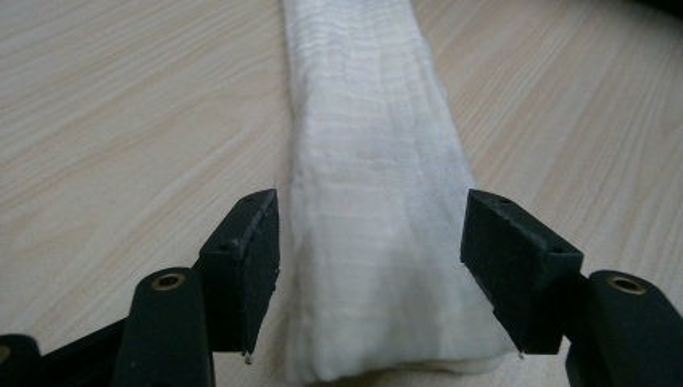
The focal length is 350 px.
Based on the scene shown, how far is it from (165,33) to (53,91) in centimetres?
6.3

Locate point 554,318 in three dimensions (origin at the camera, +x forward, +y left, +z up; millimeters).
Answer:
(70, -43, -25)

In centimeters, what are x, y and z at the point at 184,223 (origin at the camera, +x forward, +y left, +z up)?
(13.8, 6.2, -1.2)

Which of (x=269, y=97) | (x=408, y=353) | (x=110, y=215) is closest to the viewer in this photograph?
(x=408, y=353)

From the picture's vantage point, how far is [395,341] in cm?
11.8

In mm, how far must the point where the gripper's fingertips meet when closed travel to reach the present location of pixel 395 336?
42

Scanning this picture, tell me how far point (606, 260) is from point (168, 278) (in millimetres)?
160

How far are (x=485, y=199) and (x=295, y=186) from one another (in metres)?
0.082

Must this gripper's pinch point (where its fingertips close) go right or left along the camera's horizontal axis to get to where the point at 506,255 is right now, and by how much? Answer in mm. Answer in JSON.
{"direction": "right", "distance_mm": 28}

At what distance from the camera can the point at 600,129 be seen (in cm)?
17.7

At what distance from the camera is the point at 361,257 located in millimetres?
135

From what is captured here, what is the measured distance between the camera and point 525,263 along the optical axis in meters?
0.072

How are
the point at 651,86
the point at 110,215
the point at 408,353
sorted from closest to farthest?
the point at 408,353, the point at 110,215, the point at 651,86

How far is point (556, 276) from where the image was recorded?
0.067 metres

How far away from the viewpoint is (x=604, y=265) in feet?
0.460

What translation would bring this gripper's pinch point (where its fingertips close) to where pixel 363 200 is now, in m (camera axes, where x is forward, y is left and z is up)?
(0.035, 0.001, 0.004)

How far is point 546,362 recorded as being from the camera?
0.366 feet

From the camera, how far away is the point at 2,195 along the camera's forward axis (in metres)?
0.139

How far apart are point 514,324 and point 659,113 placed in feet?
0.609

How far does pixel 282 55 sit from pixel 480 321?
16.1 centimetres

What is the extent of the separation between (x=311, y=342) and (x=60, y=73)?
0.181 metres

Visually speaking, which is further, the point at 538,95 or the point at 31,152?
the point at 538,95

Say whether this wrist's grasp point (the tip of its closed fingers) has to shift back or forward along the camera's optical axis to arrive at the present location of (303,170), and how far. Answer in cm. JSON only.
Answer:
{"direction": "forward", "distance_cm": 4.0}

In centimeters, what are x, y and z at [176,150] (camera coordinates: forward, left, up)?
(15.5, 7.4, 1.9)

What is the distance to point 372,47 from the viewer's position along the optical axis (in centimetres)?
19.9

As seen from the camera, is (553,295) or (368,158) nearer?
(553,295)
